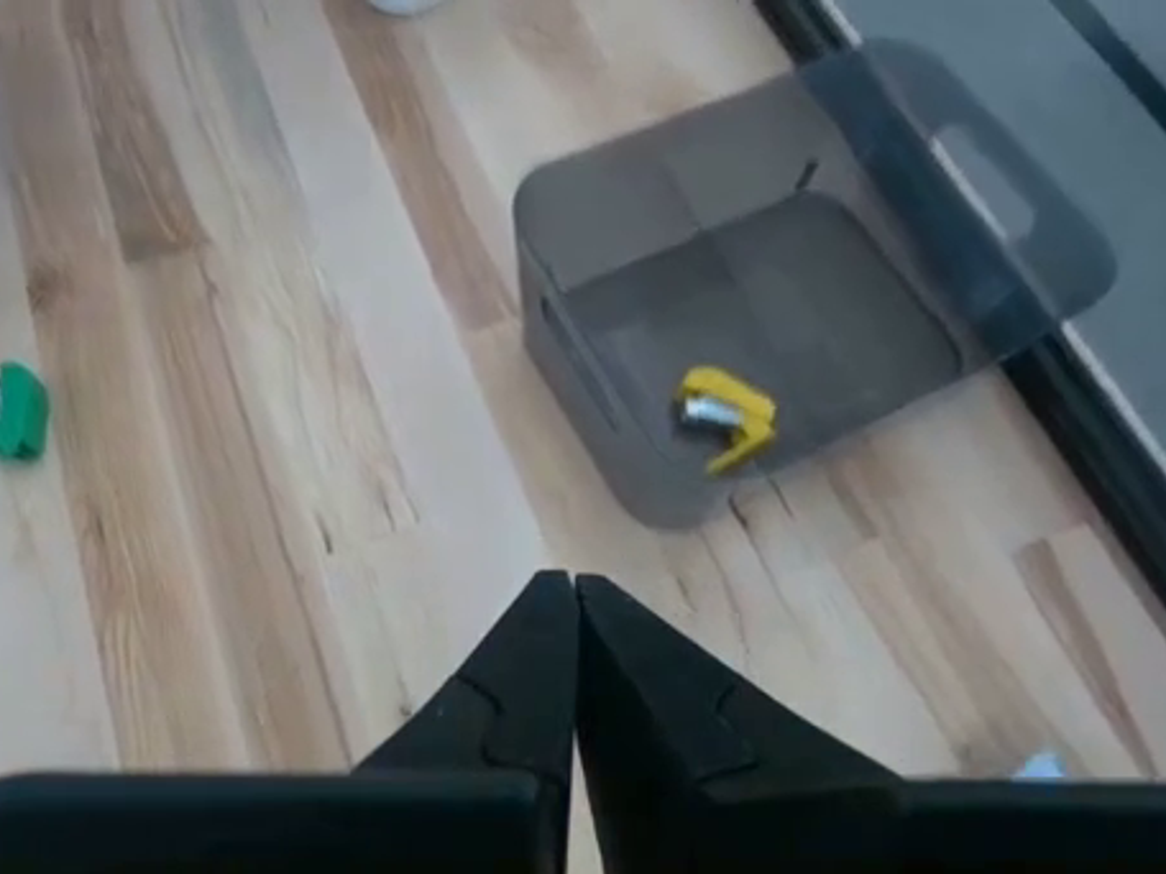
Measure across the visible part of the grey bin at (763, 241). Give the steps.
Actual span: about 15.2 cm
Edge pixels: (714, 105), (881, 416)
Span in the image = sqrt((881 - 714)^2 + (416 - 105)^2) = 353 px
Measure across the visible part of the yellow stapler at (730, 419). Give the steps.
Actual span: about 4.2 cm
Edge pixels: (701, 366), (750, 456)
Span in the image = sqrt((750 - 701)^2 + (456 - 366)^2) = 102 px
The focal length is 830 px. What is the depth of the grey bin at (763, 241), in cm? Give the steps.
Distance from the camera = focal length * actual span / span in the image = 830 * 15.2 / 353 = 35.7 cm
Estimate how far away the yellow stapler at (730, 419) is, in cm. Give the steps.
Distance from the camera = focal length * actual span / span in the image = 830 * 4.2 / 102 = 34.2 cm
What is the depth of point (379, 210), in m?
0.397
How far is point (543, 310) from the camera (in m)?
0.317
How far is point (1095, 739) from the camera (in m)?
0.315
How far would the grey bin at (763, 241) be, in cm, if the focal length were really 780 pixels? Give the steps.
Distance from the camera = focal length * actual span / span in the image = 780 * 15.2 / 353 = 33.6 cm
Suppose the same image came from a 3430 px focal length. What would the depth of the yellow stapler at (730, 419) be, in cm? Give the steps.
Distance from the camera = focal length * actual span / span in the image = 3430 * 4.2 / 102 = 141.2 cm
